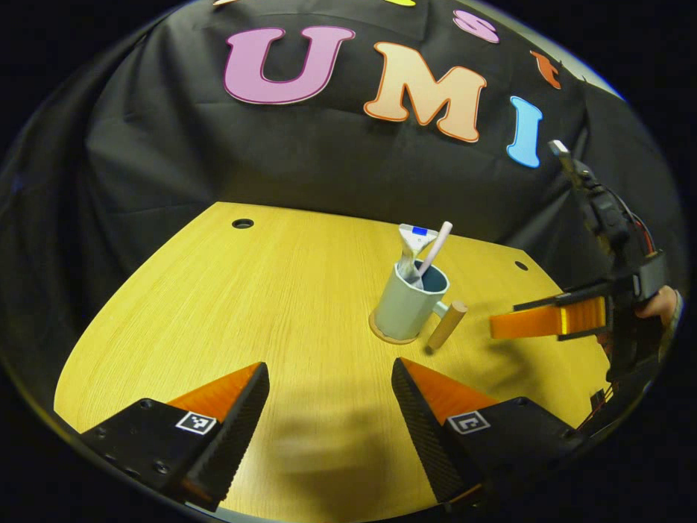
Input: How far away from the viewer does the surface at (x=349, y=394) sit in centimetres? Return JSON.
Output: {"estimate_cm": 23.2}
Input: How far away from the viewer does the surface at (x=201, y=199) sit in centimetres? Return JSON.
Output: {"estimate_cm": 50.0}
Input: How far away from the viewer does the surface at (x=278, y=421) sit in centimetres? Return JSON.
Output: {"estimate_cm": 18.2}
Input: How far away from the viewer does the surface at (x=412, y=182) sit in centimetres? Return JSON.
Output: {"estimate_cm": 55.1}
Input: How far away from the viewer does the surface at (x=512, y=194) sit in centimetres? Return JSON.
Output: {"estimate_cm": 57.5}
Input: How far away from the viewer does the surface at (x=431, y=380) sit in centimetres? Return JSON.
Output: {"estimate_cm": 10.8}
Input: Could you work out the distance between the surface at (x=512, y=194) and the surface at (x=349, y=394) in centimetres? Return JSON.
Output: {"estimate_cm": 72.7}
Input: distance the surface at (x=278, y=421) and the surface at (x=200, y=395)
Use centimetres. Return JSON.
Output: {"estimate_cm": 15.1}
